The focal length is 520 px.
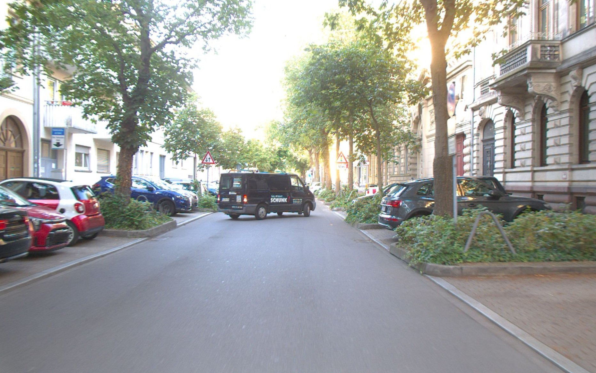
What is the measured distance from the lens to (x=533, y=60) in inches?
668

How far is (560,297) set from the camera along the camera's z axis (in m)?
7.07

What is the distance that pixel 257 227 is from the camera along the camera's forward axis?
18.5 meters

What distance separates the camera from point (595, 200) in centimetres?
1501

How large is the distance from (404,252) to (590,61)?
9.09 metres

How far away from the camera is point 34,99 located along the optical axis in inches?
865

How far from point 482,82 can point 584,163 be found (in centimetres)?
881

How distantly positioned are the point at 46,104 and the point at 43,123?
953 millimetres

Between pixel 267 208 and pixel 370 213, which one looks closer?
pixel 370 213

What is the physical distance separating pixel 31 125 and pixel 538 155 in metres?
20.2

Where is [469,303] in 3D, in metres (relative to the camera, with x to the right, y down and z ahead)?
(2.31, 1.51, 6.97)

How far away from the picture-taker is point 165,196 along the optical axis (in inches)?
891

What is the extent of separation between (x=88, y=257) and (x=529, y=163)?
51.3 feet

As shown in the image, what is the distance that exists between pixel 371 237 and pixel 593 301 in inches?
354

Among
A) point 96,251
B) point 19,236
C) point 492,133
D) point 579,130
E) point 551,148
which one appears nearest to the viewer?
point 19,236

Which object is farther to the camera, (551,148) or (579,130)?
(551,148)

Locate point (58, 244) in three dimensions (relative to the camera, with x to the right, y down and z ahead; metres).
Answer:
(-5.06, 1.18, 11.02)

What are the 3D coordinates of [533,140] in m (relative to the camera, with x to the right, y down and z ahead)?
(8.71, -1.62, 19.06)

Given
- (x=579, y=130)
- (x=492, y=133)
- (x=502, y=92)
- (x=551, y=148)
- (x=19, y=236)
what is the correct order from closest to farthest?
(x=19, y=236) → (x=579, y=130) → (x=551, y=148) → (x=502, y=92) → (x=492, y=133)

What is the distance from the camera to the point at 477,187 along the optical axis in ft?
49.1

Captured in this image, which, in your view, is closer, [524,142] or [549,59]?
[549,59]

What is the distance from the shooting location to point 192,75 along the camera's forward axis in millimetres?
17327

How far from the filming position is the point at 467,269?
28.5 feet
